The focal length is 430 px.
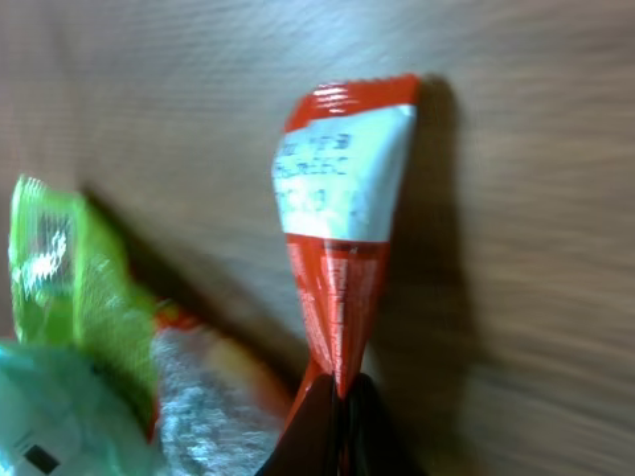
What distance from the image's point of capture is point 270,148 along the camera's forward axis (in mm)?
107

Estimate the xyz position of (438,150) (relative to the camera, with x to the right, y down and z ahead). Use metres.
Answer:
(0.024, -0.017, 0.083)

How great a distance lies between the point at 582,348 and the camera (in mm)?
80

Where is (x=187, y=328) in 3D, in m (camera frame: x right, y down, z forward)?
(-0.040, 0.028, 0.134)

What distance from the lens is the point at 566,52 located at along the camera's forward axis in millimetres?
66

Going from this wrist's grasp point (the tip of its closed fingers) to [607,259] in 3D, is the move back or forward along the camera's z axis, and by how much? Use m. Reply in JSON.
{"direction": "back", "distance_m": 0.023}

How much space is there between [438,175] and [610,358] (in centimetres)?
4.8

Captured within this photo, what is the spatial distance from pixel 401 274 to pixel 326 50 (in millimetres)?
51

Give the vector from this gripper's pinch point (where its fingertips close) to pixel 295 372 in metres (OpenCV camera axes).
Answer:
(-0.012, 0.006, 0.035)

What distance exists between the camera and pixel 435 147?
0.083 metres

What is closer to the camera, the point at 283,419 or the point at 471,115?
the point at 471,115

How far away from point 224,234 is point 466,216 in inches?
2.81

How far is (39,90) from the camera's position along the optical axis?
158 millimetres

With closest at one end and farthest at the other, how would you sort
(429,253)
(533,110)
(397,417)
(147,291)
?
(533,110)
(429,253)
(397,417)
(147,291)

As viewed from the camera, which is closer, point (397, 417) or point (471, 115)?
point (471, 115)

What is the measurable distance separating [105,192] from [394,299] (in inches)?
4.44

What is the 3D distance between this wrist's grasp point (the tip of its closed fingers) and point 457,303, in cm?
3.2

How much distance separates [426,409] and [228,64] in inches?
3.88

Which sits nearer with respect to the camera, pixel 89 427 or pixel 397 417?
pixel 397 417

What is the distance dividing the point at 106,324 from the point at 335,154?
0.122m

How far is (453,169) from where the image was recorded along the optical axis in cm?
8.2

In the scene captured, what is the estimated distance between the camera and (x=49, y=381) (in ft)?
0.528

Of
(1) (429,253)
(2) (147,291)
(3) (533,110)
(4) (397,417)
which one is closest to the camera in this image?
(3) (533,110)

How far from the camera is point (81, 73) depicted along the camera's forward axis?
140mm

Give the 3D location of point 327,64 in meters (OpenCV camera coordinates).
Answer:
(0.002, -0.037, 0.090)

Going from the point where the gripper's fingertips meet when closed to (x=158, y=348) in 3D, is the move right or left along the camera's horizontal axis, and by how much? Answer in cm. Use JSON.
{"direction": "left", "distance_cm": 5.4}

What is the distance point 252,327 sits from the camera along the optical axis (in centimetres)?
13.4
